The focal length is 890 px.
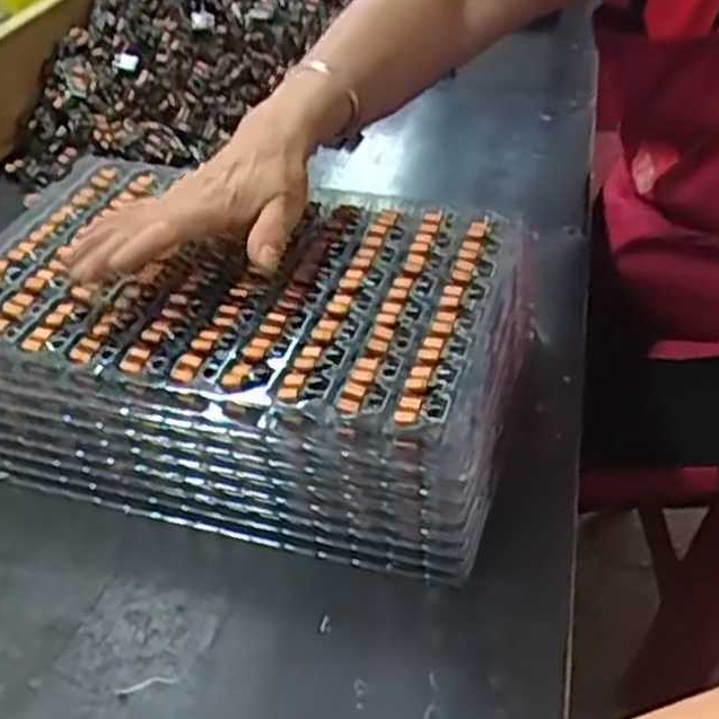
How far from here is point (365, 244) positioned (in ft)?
1.881

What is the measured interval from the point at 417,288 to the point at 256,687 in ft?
0.798

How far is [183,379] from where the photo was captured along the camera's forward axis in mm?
469

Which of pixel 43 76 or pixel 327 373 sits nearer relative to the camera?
pixel 327 373

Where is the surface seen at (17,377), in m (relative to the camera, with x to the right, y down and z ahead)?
(-0.189, 0.010, 0.486)

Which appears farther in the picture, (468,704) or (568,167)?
(568,167)

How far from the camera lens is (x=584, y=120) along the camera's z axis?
1008 millimetres

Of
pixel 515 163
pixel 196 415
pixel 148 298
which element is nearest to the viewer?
pixel 196 415

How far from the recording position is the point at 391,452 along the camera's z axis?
1.449ft

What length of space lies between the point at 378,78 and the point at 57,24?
14.67 inches

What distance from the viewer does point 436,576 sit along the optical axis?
0.475 meters

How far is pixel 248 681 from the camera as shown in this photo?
0.432 m

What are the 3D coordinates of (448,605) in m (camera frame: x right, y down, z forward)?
(0.047, 0.130, 0.469)

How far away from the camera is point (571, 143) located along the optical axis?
970 mm

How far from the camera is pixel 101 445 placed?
0.495 meters

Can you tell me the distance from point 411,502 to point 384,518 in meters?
0.021

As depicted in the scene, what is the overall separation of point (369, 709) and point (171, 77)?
0.699 meters

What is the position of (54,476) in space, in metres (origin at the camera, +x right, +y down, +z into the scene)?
(-0.181, 0.070, 0.521)

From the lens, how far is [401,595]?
18.75 inches

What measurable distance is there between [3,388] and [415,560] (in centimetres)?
24.7

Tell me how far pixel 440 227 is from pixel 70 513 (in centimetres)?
29.3

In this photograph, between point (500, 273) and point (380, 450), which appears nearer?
point (380, 450)

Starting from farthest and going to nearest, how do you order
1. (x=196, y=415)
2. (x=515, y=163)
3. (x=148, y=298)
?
(x=515, y=163), (x=148, y=298), (x=196, y=415)
